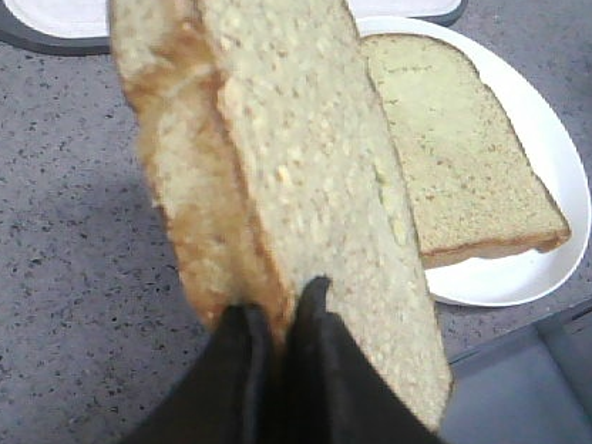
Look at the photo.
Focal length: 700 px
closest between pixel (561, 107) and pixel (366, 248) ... Pixel (366, 248).
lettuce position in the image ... Lettuce not visible.
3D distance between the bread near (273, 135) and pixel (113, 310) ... 18.2 cm.
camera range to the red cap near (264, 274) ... No red cap visible.
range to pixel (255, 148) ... 12.3 cm.
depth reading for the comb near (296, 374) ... Not in the image.
